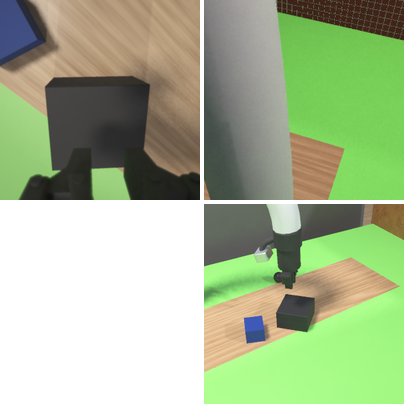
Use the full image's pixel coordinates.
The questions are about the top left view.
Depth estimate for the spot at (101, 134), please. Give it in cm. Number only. 15.1
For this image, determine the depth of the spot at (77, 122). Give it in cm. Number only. 14.5
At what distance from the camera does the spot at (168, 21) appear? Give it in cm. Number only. 18.0
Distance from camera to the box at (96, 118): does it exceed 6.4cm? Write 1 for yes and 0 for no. 1
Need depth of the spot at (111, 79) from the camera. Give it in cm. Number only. 16.6
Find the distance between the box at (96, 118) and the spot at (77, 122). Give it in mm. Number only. 17
